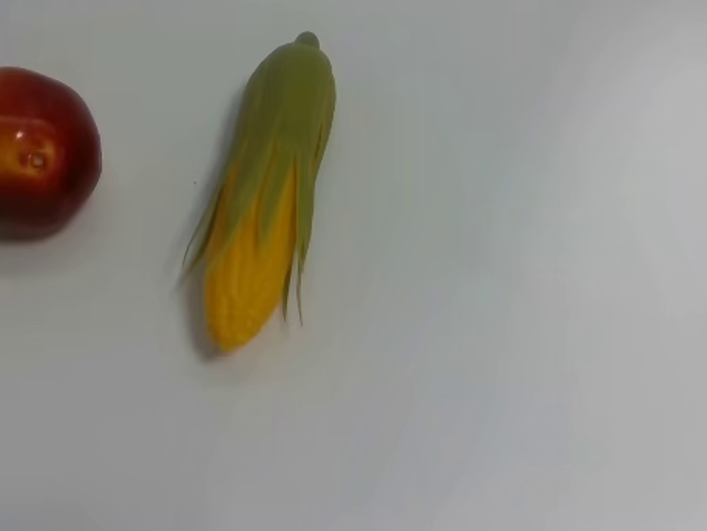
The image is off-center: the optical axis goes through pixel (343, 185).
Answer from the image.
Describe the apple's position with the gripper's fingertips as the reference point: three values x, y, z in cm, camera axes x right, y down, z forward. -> (-14.8, -4.4, 29.7)
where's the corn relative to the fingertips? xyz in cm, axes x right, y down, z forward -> (-3.9, -2.6, 32.2)
